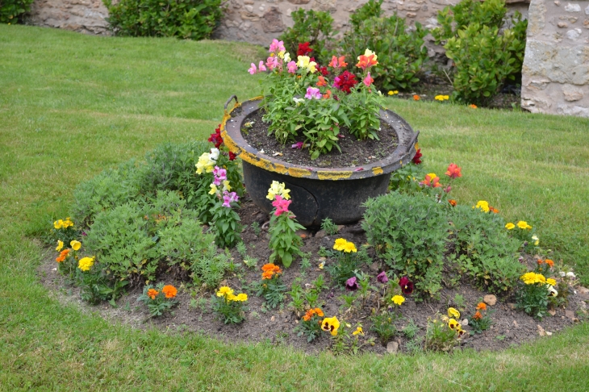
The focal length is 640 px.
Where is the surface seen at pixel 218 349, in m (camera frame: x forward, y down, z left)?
(3.37, 0.82, 0.40)

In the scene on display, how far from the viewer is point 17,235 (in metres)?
4.42

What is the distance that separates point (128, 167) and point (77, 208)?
1.91 ft

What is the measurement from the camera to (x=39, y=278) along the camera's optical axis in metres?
4.03

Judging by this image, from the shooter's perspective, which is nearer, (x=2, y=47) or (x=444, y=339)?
(x=444, y=339)

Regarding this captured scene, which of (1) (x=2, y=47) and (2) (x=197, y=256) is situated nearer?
(2) (x=197, y=256)

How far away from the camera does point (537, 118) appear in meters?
7.26

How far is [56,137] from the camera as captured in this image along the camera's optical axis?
20.2ft

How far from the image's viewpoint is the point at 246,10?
10.1 m

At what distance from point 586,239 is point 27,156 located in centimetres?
463

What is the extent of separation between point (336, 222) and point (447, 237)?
2.36 ft

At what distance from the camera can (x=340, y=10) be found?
9477 millimetres

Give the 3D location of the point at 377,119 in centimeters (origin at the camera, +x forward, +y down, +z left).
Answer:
(429, -52, -56)

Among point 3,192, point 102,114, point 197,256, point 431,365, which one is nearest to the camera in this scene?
point 431,365

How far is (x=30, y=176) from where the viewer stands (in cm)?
527

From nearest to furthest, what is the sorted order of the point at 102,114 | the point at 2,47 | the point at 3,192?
the point at 3,192, the point at 102,114, the point at 2,47

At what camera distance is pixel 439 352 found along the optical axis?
3420 millimetres

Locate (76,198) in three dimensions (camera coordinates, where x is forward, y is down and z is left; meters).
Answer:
(4.54, 0.02, 1.56)

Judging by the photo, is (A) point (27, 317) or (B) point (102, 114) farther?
(B) point (102, 114)

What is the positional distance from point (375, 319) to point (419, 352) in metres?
0.30

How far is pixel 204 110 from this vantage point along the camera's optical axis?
725 cm

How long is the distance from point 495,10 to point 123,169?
533cm

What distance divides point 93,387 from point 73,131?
12.7ft
